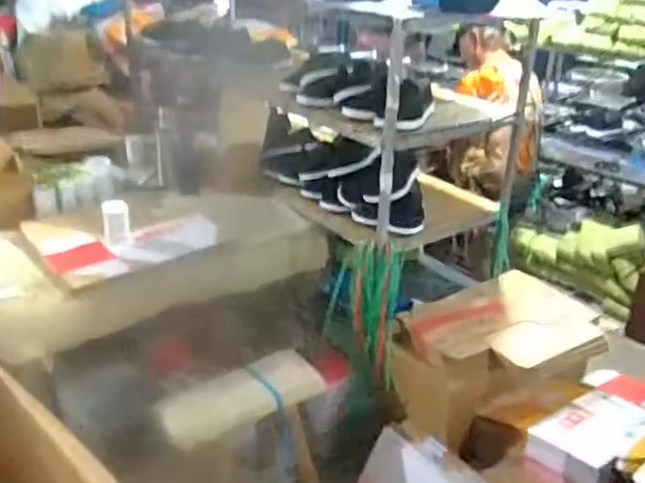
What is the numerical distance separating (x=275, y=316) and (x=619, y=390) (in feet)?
3.53

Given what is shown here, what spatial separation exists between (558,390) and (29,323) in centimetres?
134.9

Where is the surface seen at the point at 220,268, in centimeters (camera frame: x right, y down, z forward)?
(-32.5, 8.5, 204.7)

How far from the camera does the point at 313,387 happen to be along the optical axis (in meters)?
1.65

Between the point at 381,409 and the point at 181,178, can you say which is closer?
the point at 381,409

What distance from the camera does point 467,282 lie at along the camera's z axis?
7.715 feet

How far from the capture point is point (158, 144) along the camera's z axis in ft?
7.33

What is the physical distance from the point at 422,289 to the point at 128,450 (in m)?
1.11

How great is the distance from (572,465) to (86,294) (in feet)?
4.08

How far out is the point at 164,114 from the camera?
2226mm

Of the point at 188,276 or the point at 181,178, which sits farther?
the point at 181,178

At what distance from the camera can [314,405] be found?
197.9cm

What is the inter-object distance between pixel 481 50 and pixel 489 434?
1.74 meters

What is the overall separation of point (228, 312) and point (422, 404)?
0.74 metres

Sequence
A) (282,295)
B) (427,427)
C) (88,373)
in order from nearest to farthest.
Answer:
(427,427), (282,295), (88,373)

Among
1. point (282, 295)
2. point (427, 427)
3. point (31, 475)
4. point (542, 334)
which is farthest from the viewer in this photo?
point (282, 295)

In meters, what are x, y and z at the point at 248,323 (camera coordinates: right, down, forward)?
(-0.247, 0.275, 2.148)

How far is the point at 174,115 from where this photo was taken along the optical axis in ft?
7.28

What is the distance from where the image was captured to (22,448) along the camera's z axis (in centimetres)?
138.0

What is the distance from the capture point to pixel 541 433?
1619 millimetres

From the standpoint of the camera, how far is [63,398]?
92.92 inches

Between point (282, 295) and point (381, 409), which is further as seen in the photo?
point (282, 295)

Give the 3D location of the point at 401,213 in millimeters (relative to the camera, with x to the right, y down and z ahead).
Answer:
(250, -88, 2035)
